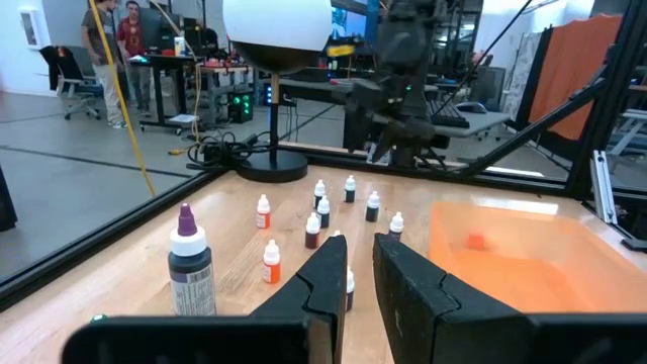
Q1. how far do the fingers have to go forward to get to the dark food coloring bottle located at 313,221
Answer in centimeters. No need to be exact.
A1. 29 centimeters

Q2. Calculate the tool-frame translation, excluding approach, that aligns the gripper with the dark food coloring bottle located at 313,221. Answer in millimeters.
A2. 27 millimeters left, 133 millimeters down

